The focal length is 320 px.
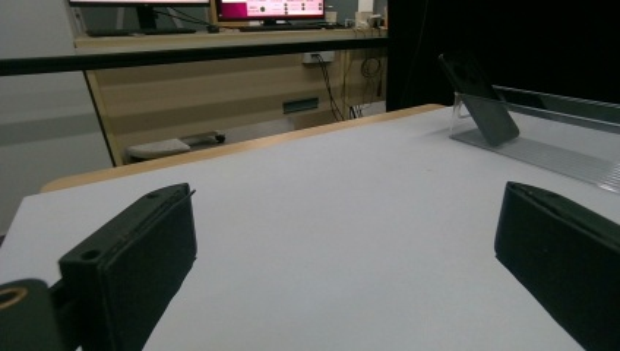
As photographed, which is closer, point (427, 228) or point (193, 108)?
point (427, 228)

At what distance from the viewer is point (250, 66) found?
147.1 centimetres

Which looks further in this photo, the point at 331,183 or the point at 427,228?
the point at 331,183

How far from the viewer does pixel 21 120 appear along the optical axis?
1.113 m

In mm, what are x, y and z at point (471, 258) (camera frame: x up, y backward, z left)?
(-68, -256, -132)

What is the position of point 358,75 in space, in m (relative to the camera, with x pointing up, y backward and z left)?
(0.564, -1.795, -0.281)

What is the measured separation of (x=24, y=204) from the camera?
1.122 feet

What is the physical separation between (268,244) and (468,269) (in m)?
0.162

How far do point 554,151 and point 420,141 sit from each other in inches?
6.87

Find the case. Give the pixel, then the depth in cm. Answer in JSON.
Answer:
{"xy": [483, 103], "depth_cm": 45.0}

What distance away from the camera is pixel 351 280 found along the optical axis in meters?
0.236

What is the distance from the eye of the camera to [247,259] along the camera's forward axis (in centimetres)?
25.9

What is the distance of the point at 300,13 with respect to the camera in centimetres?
180.5

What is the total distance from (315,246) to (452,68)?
0.378m

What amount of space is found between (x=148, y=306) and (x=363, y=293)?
18.2 cm

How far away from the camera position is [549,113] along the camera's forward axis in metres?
0.381

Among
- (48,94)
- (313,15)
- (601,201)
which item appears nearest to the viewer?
(601,201)

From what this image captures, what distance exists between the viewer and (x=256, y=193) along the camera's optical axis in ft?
1.179
